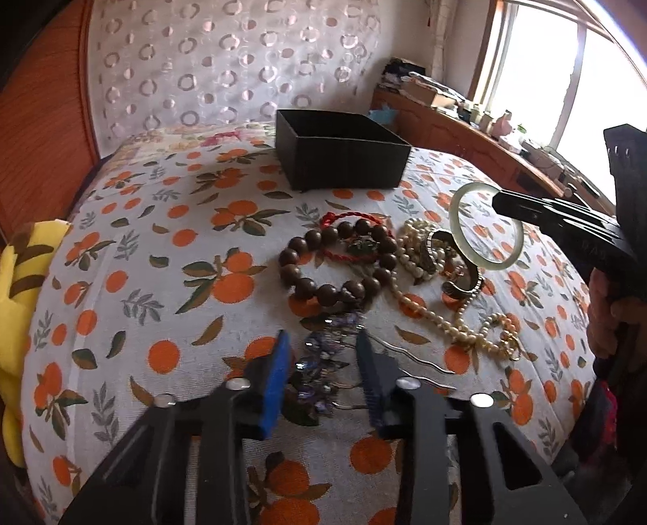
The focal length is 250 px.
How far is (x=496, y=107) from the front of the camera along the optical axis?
125.6 cm

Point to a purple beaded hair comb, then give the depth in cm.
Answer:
[324, 364], 12.7 cm

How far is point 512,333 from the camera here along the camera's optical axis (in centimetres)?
15.4

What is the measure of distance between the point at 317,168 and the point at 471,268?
0.556ft

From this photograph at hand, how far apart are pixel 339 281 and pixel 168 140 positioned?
4.066ft

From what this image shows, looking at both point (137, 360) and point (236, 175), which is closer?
point (137, 360)

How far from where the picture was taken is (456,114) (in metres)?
1.313

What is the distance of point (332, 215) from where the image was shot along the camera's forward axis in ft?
0.680

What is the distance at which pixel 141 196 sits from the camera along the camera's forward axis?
0.208 meters

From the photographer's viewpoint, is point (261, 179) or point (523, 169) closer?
point (261, 179)

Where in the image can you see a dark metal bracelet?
[461,275]

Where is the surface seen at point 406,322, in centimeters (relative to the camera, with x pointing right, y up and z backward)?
(5.4, -3.1, -15.4)

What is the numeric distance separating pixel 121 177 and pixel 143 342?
0.885 ft

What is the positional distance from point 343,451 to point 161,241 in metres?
0.195

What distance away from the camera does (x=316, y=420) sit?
10.8cm

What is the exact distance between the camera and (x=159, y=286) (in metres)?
0.144

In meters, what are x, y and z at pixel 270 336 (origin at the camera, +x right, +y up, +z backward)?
(-0.030, -0.035, -0.136)

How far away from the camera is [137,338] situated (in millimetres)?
117

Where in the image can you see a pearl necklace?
(446, 328)

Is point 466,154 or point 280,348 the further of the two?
point 466,154
